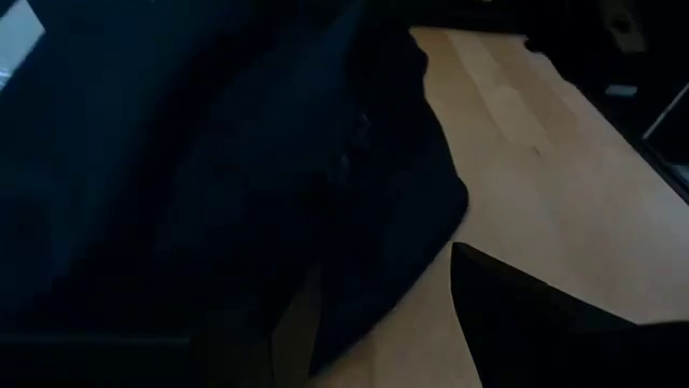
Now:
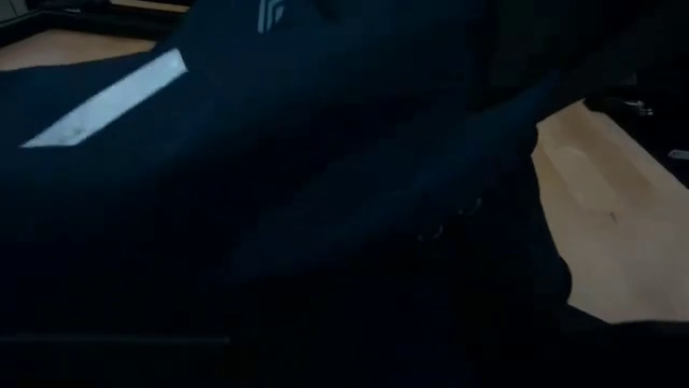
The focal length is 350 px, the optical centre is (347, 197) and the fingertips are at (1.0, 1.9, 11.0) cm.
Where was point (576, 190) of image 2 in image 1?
[505, 127]
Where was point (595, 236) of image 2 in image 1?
[517, 170]
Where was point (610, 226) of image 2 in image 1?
[531, 160]
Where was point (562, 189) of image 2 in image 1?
[492, 127]
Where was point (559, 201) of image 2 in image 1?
[479, 134]
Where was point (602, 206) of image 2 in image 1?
[526, 141]
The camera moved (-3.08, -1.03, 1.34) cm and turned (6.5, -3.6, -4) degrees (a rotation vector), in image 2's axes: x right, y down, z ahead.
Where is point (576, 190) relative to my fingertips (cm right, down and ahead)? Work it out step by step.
In image 1: (505, 127)
Lens distortion: small
With the camera's turn undone = (505, 127) rotated by (-6.5, 3.6, 4) degrees = (533, 178)
Parallax in x = 533 - 576 = -43 px
Pixels from centre = 533 - 347 = 186 px
Depth = (focal length × move right - pixels from centre × move ahead) / parallax = (350 × (-3.08) - 186 × 1.34) / (-43) = (-1078 - 249.24) / (-43) = -1327.24 / (-43) = 30.9 cm
Right of the camera ≈ 20.5 cm
Down from the camera ≈ -0.7 cm
Offset = (right, down, depth) - fingertips = (20.5, -0.7, 30.9) - (1.0, 1.9, 11.0) = (19.5, -2.6, 19.9) cm
Between the fingers? no
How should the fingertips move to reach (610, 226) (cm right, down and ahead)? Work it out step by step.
In image 1: (531, 160)
Lens distortion: small
With the camera's turn undone = (531, 160) rotated by (-6.5, 3.6, 4) degrees = (560, 213)
Parallax in x = 560 - 610 = -50 px
Pixels from centre = 560 - 347 = 213 px
Depth = (focal length × move right - pixels from centre × move ahead) / parallax = (350 × (-3.08) - 213 × 1.34) / (-50) = (-1078 - 285.42) / (-50) = -1363.42 / (-50) = 27.3 cm
Right of the camera ≈ 20.9 cm
Down from the camera ≈ 2.3 cm
Offset = (right, down, depth) - fingertips = (20.9, 2.3, 27.3) - (1.0, 1.9, 11.0) = (19.9, 0.4, 16.3) cm
Between the fingers? no
